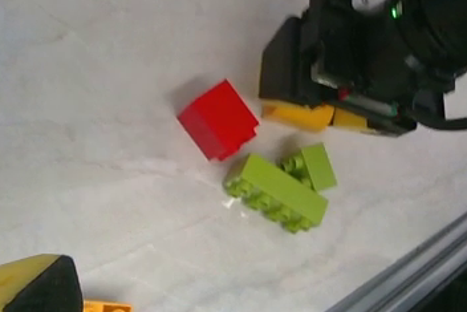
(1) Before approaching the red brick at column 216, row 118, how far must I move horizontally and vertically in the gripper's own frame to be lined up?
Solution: Go 3.5cm left and 9.3cm down.
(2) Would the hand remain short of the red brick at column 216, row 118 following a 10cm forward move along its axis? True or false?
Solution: true
